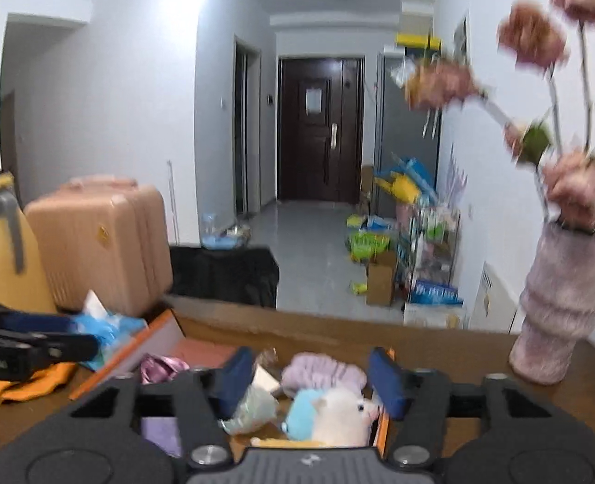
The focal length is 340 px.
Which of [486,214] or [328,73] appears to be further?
[328,73]

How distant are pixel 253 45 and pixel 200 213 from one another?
214.9 cm

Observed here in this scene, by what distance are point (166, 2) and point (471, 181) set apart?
281.4 cm

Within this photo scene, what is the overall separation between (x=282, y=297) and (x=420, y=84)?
2.088 meters

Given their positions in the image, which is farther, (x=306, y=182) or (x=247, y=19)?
(x=306, y=182)

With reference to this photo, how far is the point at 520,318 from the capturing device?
899 millimetres

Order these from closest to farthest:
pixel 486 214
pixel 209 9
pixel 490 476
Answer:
pixel 490 476
pixel 486 214
pixel 209 9

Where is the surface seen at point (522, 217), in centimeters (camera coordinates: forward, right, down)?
(98.4, 75.7, -10.0)

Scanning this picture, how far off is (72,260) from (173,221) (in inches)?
97.58

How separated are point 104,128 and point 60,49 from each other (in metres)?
1.281

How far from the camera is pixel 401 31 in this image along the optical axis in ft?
9.837

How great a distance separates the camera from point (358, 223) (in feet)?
10.602

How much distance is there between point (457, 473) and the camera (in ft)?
0.142

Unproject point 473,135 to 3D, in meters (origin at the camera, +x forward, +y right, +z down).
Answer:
(1.648, 0.948, -0.603)

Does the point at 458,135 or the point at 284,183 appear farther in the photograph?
the point at 284,183

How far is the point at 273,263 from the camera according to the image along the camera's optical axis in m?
1.222

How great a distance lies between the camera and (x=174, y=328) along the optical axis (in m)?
0.480

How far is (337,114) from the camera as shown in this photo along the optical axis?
438.4 centimetres

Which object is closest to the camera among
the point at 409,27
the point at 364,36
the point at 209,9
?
the point at 209,9

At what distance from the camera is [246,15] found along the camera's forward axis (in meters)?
3.204

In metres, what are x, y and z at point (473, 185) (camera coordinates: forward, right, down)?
(1.609, 0.905, -0.312)

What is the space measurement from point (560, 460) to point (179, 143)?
9.740ft

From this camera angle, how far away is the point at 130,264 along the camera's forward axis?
53.4 centimetres
